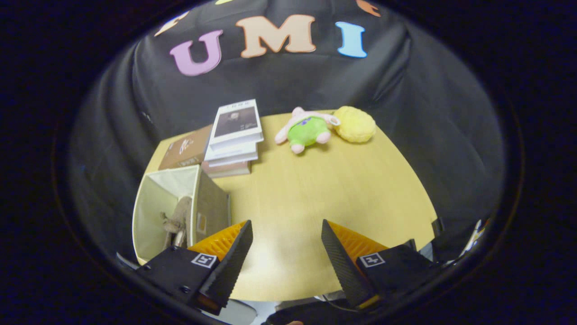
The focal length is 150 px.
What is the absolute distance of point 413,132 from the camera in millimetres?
771

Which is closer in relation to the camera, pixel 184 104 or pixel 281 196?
pixel 281 196

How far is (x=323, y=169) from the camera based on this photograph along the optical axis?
1.546 feet

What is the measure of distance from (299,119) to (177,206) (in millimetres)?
485

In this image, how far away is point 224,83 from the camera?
0.605 m

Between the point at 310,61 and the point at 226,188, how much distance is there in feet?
2.523

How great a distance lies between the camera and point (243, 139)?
0.426 meters

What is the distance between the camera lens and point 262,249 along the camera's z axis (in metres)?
0.301

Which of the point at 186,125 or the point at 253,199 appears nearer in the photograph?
the point at 253,199

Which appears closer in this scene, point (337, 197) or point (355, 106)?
point (337, 197)

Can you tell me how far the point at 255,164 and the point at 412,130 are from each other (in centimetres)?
107.6

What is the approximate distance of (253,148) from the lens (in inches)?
16.69

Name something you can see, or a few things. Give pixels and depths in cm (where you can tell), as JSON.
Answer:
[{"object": "flat brown book", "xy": [187, 147], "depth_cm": 46.3}, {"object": "round light-wood desk", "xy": [315, 189], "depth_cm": 41.8}, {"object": "cream fabric storage box", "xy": [155, 203]}, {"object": "brownish shoe", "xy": [176, 222], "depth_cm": 25.1}, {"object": "round fuzzy yellow plush ball", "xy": [356, 124], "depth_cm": 49.2}]

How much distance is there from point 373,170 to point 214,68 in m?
0.913

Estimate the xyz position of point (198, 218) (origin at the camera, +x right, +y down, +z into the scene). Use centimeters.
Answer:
(-16.3, 10.0, 20.5)

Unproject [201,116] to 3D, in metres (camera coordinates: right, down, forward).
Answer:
(-0.557, -0.368, 0.732)

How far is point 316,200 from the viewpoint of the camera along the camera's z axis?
39.3 centimetres

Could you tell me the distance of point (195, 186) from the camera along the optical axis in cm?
23.0
